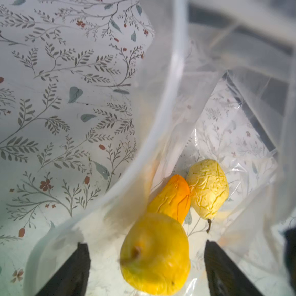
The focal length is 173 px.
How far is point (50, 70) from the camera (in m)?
0.258
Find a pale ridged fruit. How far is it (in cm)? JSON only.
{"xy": [207, 186], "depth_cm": 25.3}
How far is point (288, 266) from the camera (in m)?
0.047
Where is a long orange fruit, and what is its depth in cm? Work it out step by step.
Position in the image: (172, 199)
Edges: (159, 191), (190, 203)
Size in the image = sqrt((190 - 159)**2 + (203 - 191)**2) = 33 px
Real size ~ 4.6 cm
Depth = focal length * real size / size in the image = 173 * 4.6 / 33 = 24.1 cm
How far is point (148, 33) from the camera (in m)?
0.389
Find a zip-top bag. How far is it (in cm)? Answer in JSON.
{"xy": [244, 138], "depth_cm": 42.4}
